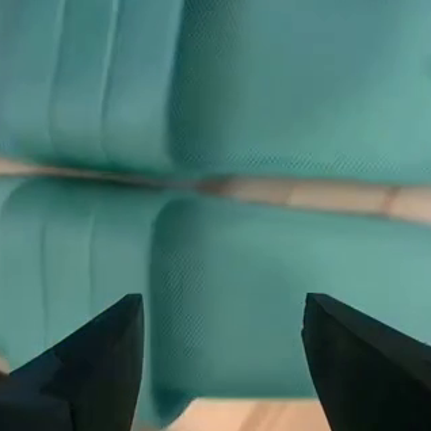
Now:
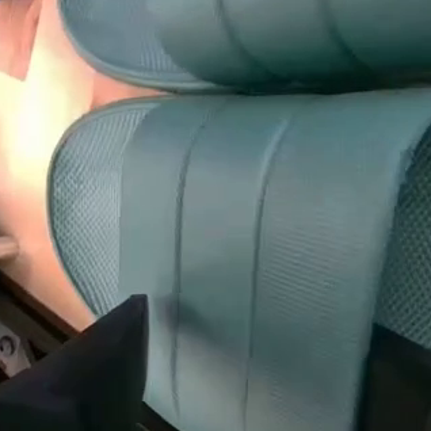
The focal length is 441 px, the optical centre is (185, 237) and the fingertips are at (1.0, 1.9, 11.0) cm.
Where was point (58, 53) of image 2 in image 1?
out of view
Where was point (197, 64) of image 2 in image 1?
[34, 156]
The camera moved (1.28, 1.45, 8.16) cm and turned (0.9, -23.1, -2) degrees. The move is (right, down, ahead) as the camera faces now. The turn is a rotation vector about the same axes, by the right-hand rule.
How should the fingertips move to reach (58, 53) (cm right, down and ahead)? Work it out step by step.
Match in image 1: out of view, so can't triangulate
Depth by eye: about 18.9 cm
Right of the camera = (x - centre x) * depth / focal length = (58 - 185) * 18.9 / 441 = -5.4 cm
Down from the camera = (y - centre y) * depth / focal length = (53 - 237) * 18.9 / 441 = -7.9 cm
From the fingertips = (right, down, depth) - fingertips = (-5.4, -7.9, 18.9) - (1.0, 1.9, 11.0) = (-6.4, -9.8, 7.9) cm
Is that point where the fingertips would close? no
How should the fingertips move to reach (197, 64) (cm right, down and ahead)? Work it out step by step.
Match in image 1: (34, 156)
Lens distortion: small
With the camera's turn undone = (34, 156) rotated by (-0.9, 23.1, 2) degrees = (220, 165)
Shift in y = 165 - 64 = 101 px
Pixels from centre = 165 - 237 = -72 px
Depth = (focal length * move down - pixels from centre * move ahead) / shift = (441 * 1.45 - (-72) * 8.16) / 101 = (639.45 - (-587.52)) / 101 = 1226.97 / 101 = 12.1 cm
Right of the camera = (x - centre x) * depth / focal length = (197 - 185) * 12.1 / 441 = 0.3 cm
Down from the camera = (y - centre y) * depth / focal length = (64 - 237) * 12.1 / 441 = -4.7 cm
From the fingertips = (right, down, depth) - fingertips = (0.3, -4.7, 12.1) - (1.0, 1.9, 11.0) = (-0.7, -6.6, 1.1) cm
Is that point where the fingertips would close? no
